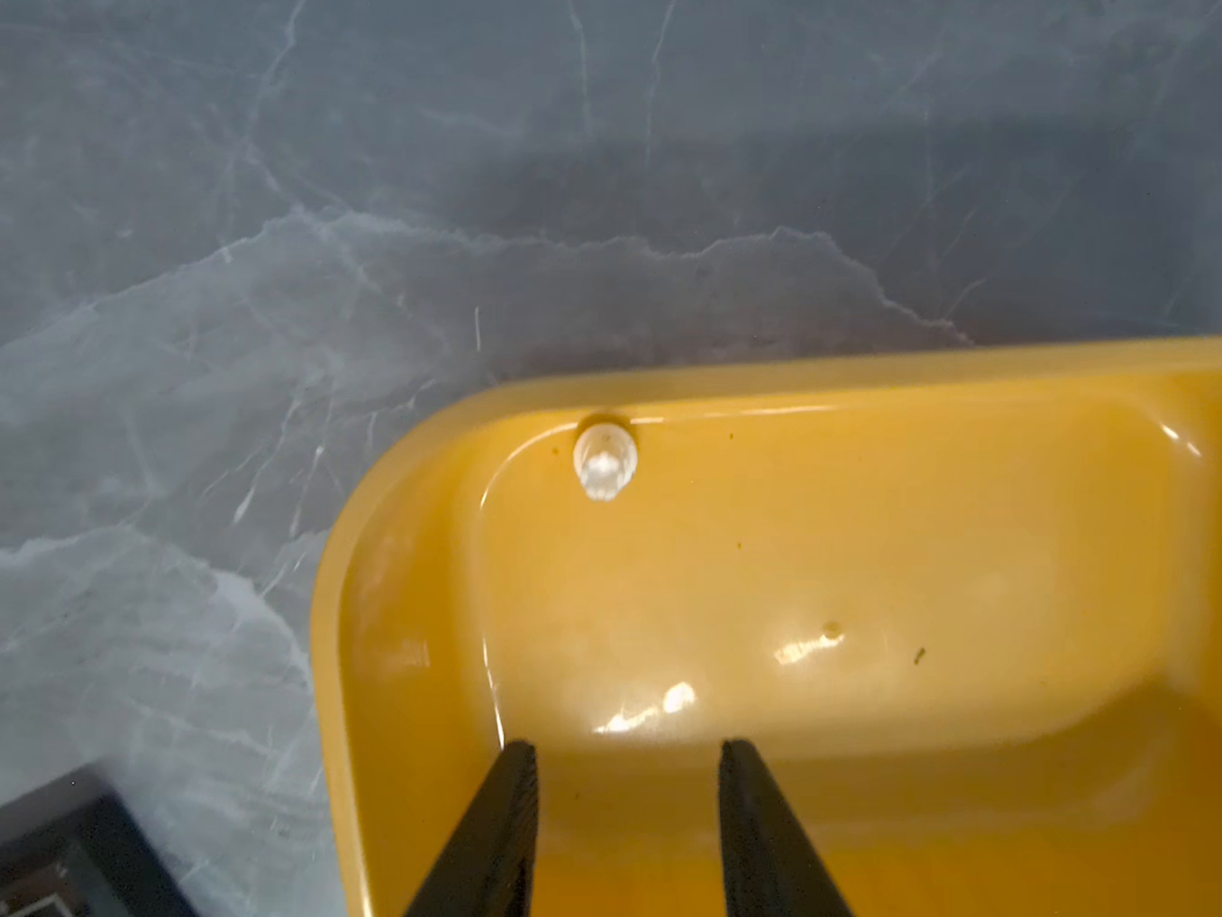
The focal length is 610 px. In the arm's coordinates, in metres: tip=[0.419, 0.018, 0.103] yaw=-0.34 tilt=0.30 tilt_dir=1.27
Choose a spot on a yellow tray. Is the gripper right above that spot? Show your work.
Yellow tray: at (1089, 613)
Spot straight below the gripper: (624, 557)
Gap right in the picture ≈ 0.142 m
Gap up in the picture ≈ -0.018 m
Picture right, in the arm's axes = (cos(yaw), sin(yaw)) = (cos(-0.34), sin(-0.34)) = (0.943, -0.333)
Picture up, in the arm's axes = (-sin(yaw), cos(yaw)) = (0.333, 0.943)
Move = gap right × picture right + gap up × picture up = 0.142 × (0.943, -0.333) + (-0.018) × (0.333, 0.943) = (0.128, -0.064) m
Goal = tip + move = (0.419, 0.018) + (0.128, -0.064) = (0.547, -0.046) m
Distance to move = √(0.128² + (-0.064)²) = 0.143 m
Lined up (within 0.02 m)? 0.143 ≥ 0.02, so no
